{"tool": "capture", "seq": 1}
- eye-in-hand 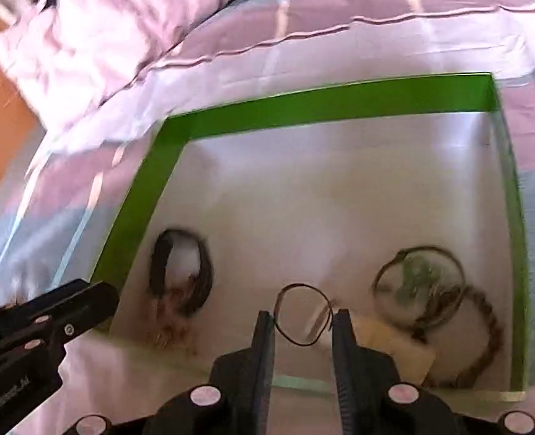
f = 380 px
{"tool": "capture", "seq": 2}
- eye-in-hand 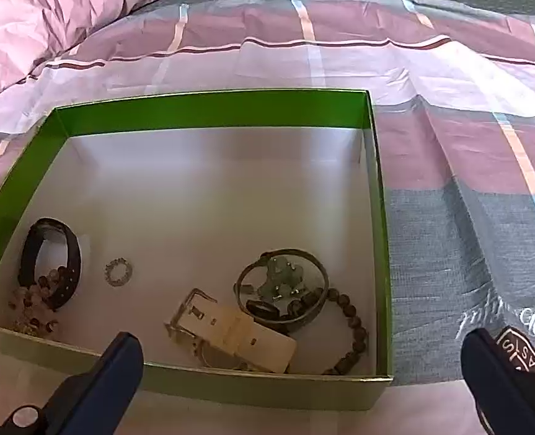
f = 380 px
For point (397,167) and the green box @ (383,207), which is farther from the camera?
point (397,167)
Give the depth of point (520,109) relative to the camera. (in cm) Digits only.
34.6
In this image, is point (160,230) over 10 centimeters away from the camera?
Yes
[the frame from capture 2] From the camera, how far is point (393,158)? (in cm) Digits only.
31.1
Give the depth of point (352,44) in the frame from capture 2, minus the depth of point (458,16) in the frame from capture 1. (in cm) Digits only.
8.3
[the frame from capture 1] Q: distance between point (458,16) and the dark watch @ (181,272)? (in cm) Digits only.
42.2
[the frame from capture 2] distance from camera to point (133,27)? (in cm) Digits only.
56.8
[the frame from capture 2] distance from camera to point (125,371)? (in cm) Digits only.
8.9
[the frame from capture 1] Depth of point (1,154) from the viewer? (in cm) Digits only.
61.3
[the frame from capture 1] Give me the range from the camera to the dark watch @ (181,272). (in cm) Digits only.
31.2
